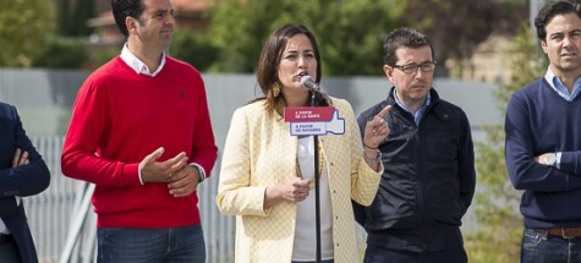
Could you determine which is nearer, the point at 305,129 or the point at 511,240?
the point at 305,129

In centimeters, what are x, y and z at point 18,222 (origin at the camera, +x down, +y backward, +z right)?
(44, -516, -132)

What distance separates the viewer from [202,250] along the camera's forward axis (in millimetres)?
5308

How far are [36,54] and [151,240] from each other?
40901mm

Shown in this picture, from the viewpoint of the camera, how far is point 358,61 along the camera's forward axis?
38274mm

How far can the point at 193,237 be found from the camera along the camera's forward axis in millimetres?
5256

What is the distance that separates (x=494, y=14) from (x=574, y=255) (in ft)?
159

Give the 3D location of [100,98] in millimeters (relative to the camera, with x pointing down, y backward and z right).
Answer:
(-158, -5070, -908)

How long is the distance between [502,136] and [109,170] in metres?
5.95

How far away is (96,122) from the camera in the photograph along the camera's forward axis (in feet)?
16.7

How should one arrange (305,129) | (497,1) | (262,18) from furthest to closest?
(497,1) > (262,18) > (305,129)

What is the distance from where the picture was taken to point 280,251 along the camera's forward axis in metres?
4.95

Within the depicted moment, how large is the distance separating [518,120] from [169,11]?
192 centimetres

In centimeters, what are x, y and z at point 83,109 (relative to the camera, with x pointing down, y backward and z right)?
(-11, -507, -99)

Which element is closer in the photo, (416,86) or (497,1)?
(416,86)

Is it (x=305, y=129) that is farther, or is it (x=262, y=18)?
(x=262, y=18)

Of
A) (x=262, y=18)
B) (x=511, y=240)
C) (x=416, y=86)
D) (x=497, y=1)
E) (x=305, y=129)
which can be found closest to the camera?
(x=305, y=129)

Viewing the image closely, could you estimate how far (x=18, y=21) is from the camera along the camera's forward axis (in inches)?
1641

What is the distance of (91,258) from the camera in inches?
306

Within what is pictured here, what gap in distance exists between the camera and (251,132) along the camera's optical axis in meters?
5.12

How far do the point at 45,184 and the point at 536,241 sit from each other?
8.30 feet

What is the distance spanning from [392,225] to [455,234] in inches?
14.6

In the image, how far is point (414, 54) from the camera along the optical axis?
5.49 metres
